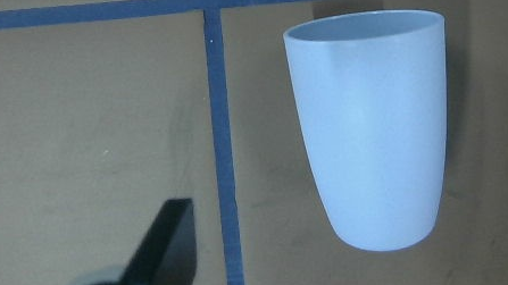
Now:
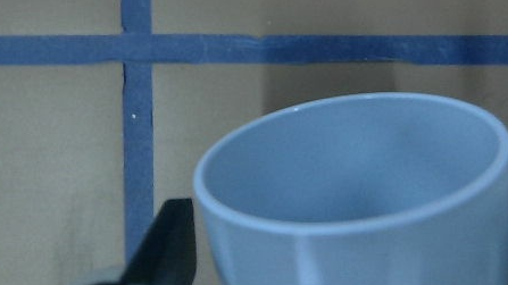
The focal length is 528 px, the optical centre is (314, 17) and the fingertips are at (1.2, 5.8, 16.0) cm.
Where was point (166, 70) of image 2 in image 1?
[228, 12]
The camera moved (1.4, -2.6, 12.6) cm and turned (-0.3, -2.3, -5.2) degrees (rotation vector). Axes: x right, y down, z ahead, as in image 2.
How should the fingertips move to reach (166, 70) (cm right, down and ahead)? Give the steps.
In image 1: (228, 12)
Lens distortion: small
Corrected for the turn = (228, 12) rotated by (0.3, 2.3, 5.2) degrees = (251, 3)
Parallax in x = 251 - 166 = 85 px
Pixels from centre = 251 - 314 = -63 px
Depth = (focal length * move right - pixels from centre * move ahead) / parallax = (528 * 1.4 - (-63) * 12.6) / 85 = (739.2 - (-793.8)) / 85 = 1533 / 85 = 18.0 cm
Right of the camera = (x - centre x) * depth / focal length = (166 - 314) * 18.0 / 528 = -5.0 cm
Down from the camera = (y - centre y) * depth / focal length = (70 - 17) * 18.0 / 528 = 1.8 cm
From the fingertips = (right, down, depth) - fingertips = (-5.0, 1.8, 18.0) - (1.2, 5.8, 16.0) = (-6.2, -4.0, 2.0) cm
Between the fingers? no
